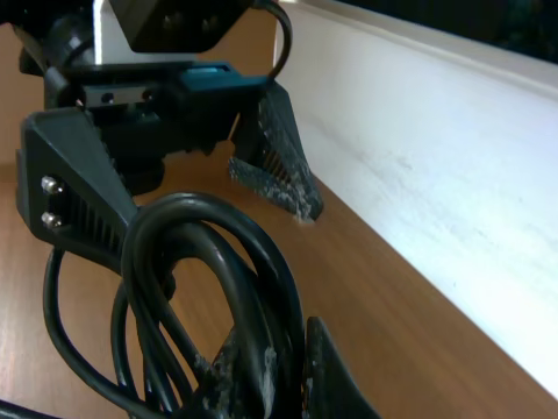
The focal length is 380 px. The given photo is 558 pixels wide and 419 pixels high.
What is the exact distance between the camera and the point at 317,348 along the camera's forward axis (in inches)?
2.93

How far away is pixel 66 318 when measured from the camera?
0.55 meters

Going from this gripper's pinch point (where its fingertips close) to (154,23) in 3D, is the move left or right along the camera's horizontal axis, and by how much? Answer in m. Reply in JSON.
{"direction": "left", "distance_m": 0.049}

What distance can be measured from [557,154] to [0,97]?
39.32 inches

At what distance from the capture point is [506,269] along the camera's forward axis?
1.830 ft

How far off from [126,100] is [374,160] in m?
0.65

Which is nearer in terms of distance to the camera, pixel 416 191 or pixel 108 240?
pixel 108 240

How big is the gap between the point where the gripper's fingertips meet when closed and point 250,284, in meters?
0.02

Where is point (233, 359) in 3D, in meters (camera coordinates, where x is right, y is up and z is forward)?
(-0.009, -0.028, 0.072)

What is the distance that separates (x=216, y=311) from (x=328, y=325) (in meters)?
0.17

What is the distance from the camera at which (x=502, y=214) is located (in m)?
0.55

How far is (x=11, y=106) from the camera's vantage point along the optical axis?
0.80m

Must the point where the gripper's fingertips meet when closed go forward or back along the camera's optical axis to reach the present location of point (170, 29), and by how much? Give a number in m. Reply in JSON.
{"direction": "forward", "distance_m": 0.057}

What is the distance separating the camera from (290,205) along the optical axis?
21.9 cm

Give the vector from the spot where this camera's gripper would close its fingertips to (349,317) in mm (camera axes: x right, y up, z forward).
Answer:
(113, -138, 511)

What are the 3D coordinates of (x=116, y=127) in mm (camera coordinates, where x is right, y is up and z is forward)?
(-79, 40, 183)

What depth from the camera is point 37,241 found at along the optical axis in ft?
2.18

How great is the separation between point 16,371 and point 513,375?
2.236 feet

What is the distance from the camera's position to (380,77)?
708 mm

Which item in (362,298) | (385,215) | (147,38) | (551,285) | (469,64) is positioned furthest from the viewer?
(385,215)

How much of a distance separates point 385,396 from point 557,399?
0.826 ft

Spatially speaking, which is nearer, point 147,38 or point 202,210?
point 202,210

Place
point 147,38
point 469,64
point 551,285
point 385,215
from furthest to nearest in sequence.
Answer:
point 385,215 → point 469,64 → point 551,285 → point 147,38

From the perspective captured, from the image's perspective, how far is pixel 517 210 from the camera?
20.74 inches

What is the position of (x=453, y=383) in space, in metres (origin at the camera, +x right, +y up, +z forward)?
(0.248, -0.246, 0.529)

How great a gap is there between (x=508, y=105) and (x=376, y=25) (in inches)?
12.09

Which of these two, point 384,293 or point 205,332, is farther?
point 384,293
